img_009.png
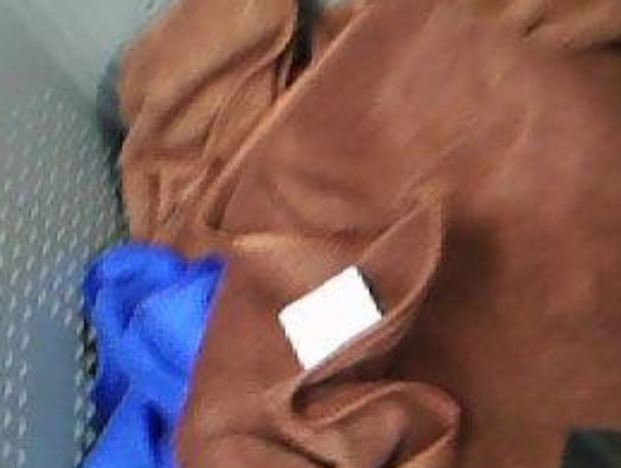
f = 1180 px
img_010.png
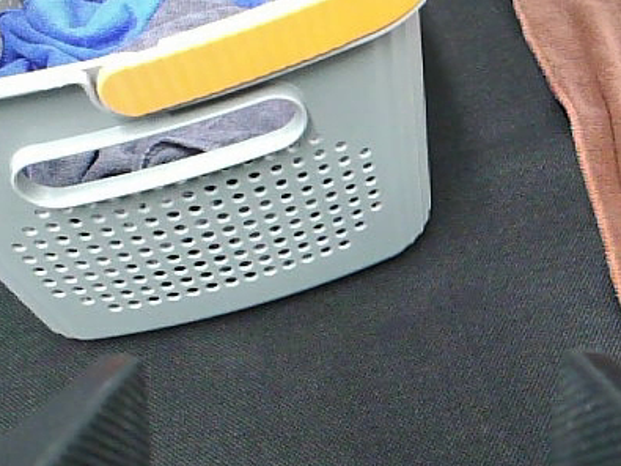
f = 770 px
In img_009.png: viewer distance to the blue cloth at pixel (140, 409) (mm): 427
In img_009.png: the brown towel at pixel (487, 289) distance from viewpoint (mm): 410
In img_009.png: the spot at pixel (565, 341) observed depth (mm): 392
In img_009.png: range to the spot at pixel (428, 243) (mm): 367
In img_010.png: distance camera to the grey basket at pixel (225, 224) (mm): 369
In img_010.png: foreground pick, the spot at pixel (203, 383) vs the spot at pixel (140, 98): spot at pixel (140, 98)
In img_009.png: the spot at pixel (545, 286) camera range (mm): 404
